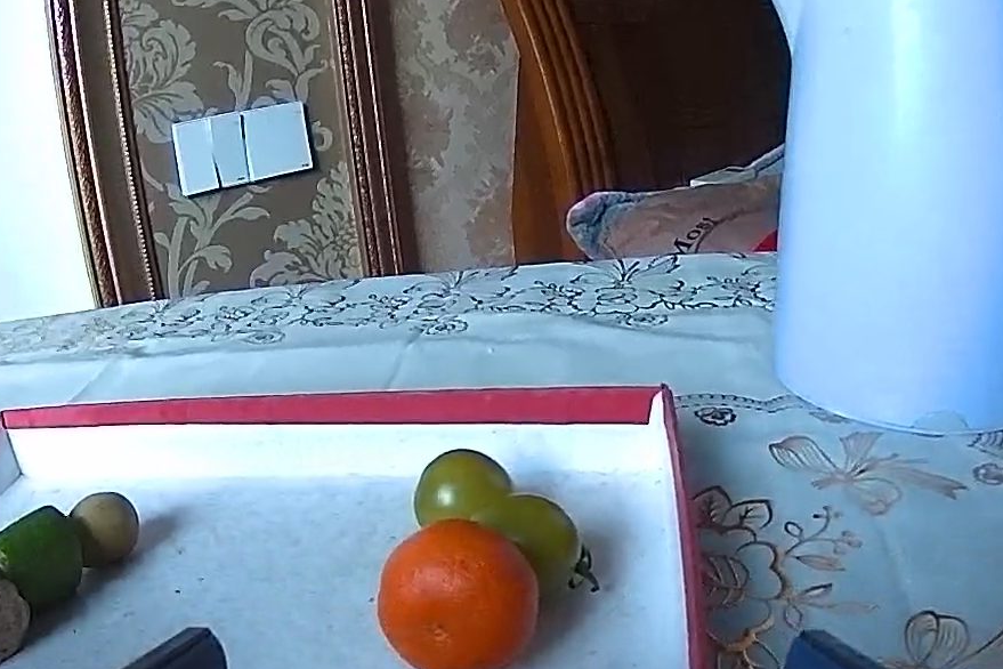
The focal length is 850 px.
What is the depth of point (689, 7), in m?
1.332
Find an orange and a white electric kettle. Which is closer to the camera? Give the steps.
Orange: pixel (458, 594), depth ≈ 21.1 cm
White electric kettle: pixel (932, 243), depth ≈ 32.2 cm
Depths: 21.1 < 32.2
Closer to the camera: orange
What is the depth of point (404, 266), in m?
1.191
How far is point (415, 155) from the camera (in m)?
1.179
